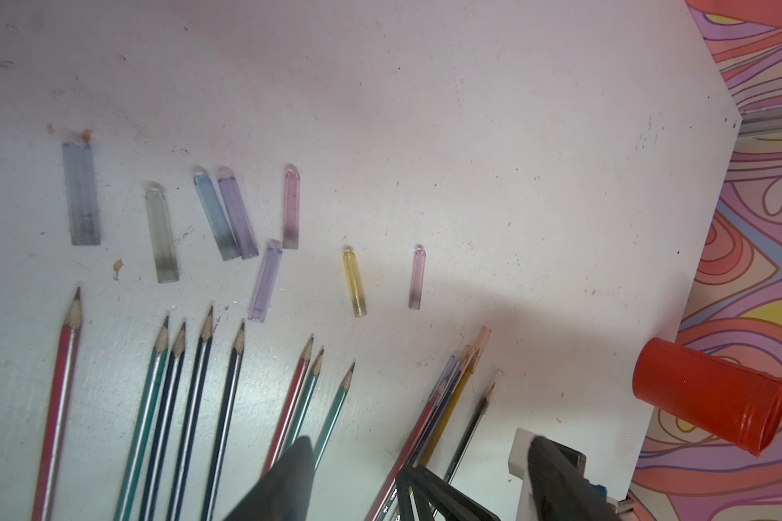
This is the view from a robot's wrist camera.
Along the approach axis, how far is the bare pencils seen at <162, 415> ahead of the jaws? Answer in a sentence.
Projected onto the approach axis, the distance from the fingertips to the bare pencils seen at <162, 415> comes to 7.3 centimeters.
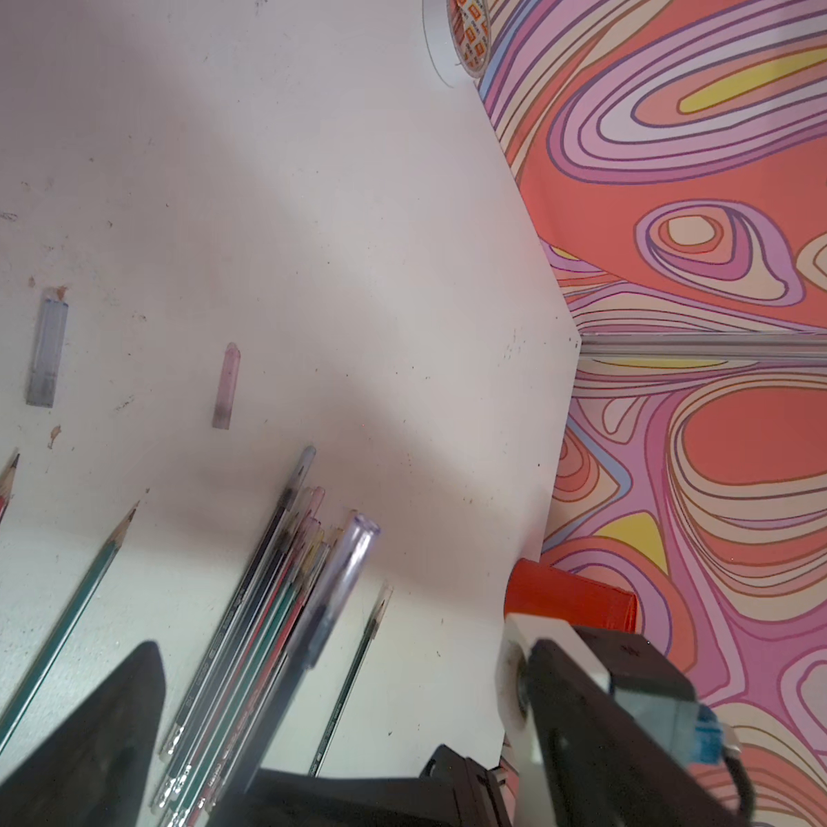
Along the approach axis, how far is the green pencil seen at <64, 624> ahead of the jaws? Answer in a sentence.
Projected onto the approach axis, the distance from the fingertips to the green pencil seen at <64, 624> comes to 9.7 centimeters.
